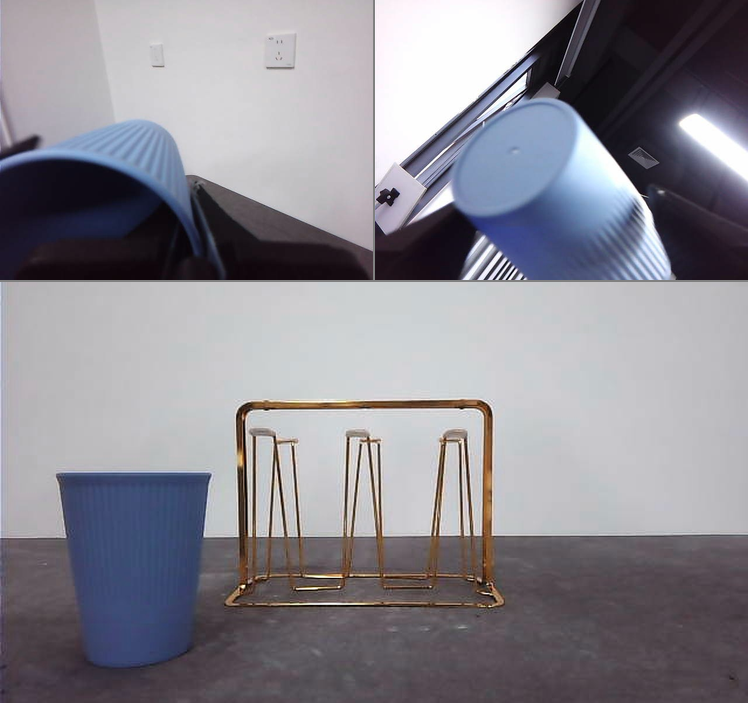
In the end effector frame, the vertical misalignment between the approach axis and the raised cup seen at (521, 158) is 3.5 cm up.
The raised cup seen at (521, 158) is at a depth of 8.8 cm.
Measured against the claw, the raised cup seen at (521, 158) lies left.
